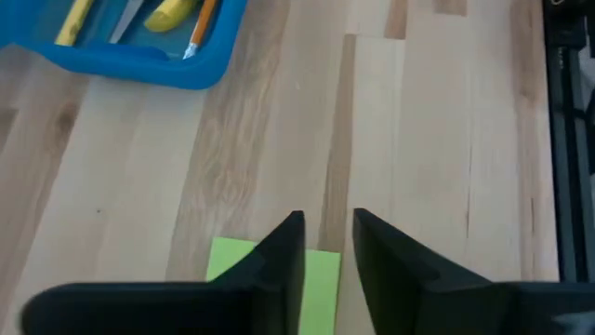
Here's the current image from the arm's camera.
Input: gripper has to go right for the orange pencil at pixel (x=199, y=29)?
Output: No
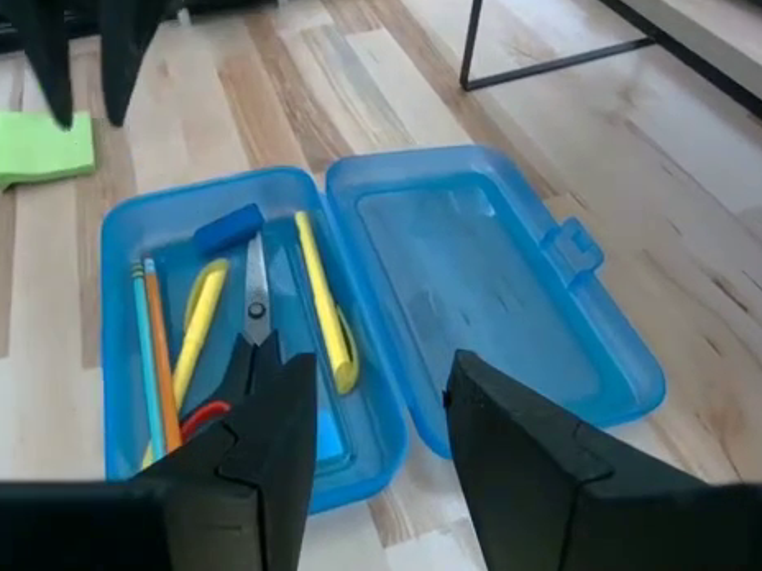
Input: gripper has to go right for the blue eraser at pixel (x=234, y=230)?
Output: No
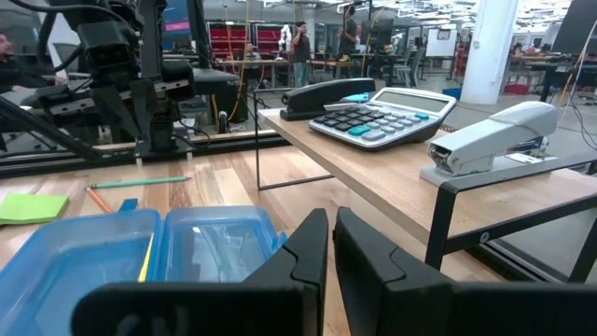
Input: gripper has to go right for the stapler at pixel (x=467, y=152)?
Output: Yes
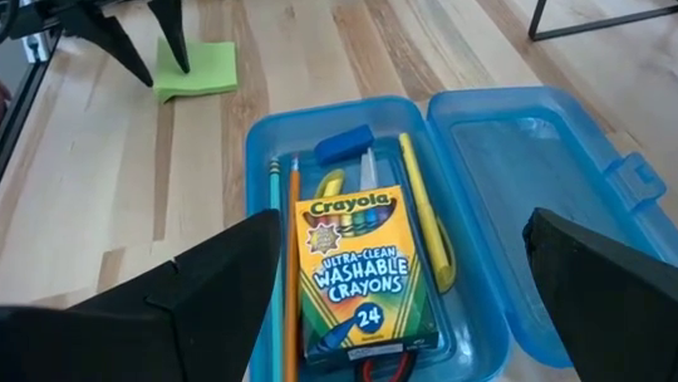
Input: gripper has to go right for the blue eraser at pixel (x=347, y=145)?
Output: No
